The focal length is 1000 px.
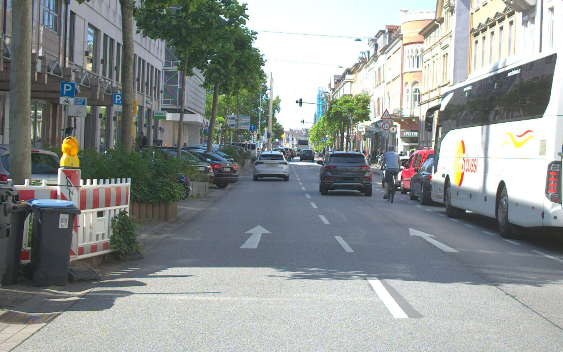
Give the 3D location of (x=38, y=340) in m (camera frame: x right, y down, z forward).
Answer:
(-1.94, 1.35, 8.10)

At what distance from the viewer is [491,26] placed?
205 ft

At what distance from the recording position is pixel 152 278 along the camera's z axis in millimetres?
11873

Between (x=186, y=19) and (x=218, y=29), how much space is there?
1.17m

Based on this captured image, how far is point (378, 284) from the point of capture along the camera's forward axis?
38.1 feet

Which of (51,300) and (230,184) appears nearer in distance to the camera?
(51,300)

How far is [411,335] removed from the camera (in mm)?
8506

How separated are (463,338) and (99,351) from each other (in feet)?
9.95

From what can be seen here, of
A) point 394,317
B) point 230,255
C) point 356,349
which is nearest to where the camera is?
point 356,349

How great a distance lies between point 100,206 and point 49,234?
1.58 m

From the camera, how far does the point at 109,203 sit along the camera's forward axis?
12.9m

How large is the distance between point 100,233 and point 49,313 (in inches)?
130

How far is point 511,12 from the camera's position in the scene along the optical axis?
56.2 m

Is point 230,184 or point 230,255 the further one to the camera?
point 230,184

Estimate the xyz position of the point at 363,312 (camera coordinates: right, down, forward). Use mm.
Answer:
(812, 1339, 9678)

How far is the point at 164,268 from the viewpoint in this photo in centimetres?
1285

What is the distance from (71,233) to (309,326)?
3552 millimetres

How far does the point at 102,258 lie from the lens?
42.5 ft

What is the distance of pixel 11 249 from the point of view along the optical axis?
976 centimetres

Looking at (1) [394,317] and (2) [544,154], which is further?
(2) [544,154]

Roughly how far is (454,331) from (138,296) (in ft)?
11.7

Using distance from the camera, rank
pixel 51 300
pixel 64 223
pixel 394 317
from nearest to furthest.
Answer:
pixel 394 317 < pixel 51 300 < pixel 64 223

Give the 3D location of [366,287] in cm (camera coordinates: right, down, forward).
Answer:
(97, 129, 1132)
